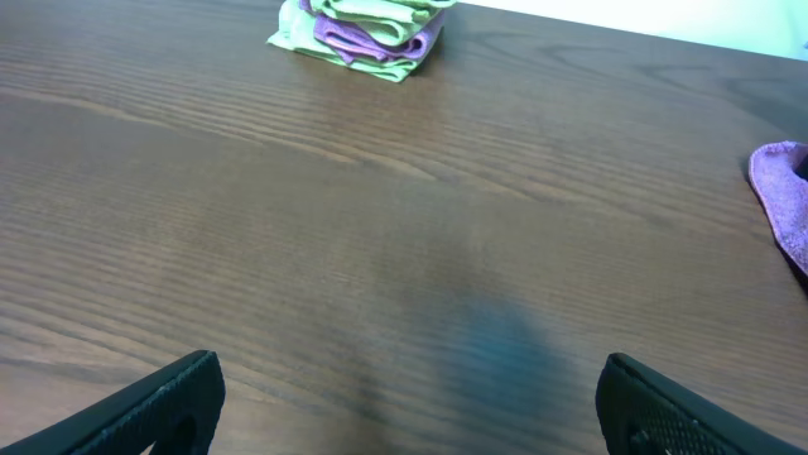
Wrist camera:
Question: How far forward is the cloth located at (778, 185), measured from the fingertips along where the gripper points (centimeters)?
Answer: 24.5

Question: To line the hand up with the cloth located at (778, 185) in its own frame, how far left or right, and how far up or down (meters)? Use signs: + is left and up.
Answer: -0.304, -0.042

